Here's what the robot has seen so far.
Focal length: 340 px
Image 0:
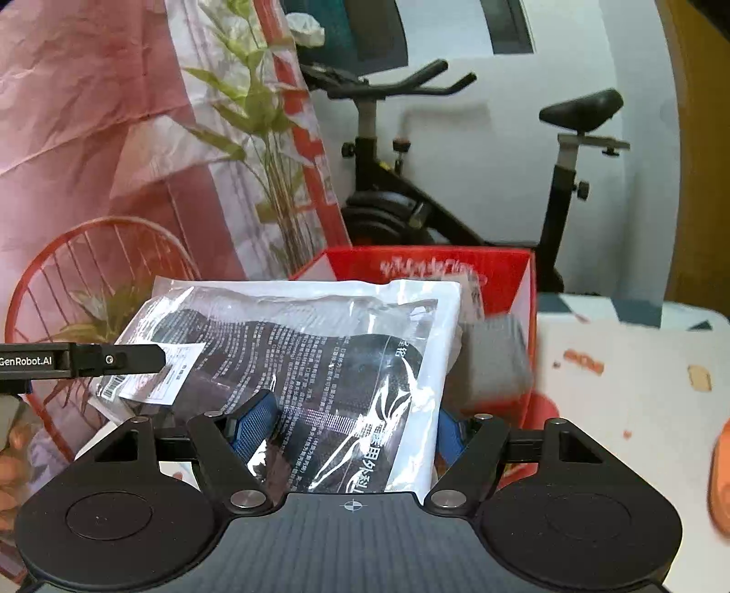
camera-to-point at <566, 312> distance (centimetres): 46
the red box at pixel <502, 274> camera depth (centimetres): 40
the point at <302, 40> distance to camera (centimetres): 101
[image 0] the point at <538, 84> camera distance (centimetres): 77
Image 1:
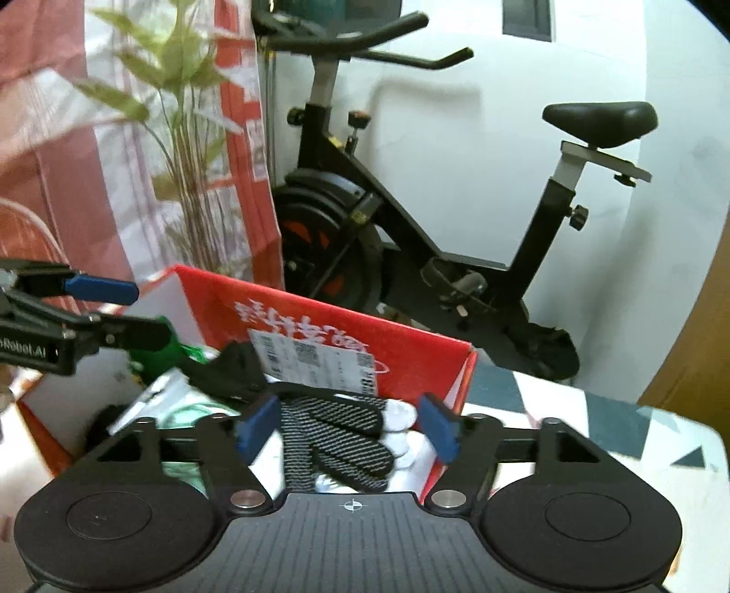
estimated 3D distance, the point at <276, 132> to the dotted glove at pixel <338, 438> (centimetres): 94
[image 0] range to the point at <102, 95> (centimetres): 36
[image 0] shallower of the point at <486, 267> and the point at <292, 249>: point at <486, 267>
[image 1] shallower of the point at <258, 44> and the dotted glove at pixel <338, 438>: dotted glove at pixel <338, 438>
